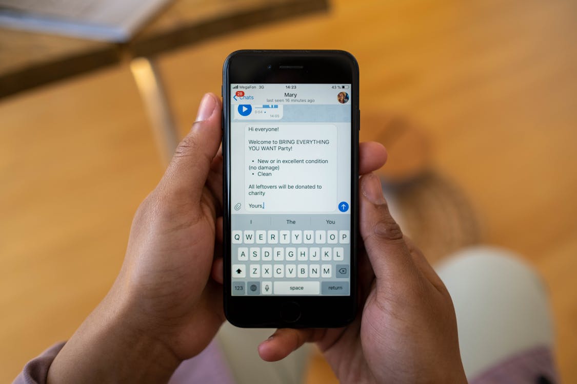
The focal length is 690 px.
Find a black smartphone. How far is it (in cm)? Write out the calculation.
Pixel: (291, 188)
Endpoints: (289, 326), (291, 50)
Size in the image = √((291 − 289)² + (326 − 50)²) = 276 px
True size ≈ 13.8 cm
Distance = focal length × true size ÷ size in the image = 690 × 13.8 ÷ 276 = 34.5 cm
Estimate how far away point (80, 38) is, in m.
0.384
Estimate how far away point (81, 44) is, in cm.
38.2
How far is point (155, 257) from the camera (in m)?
0.323
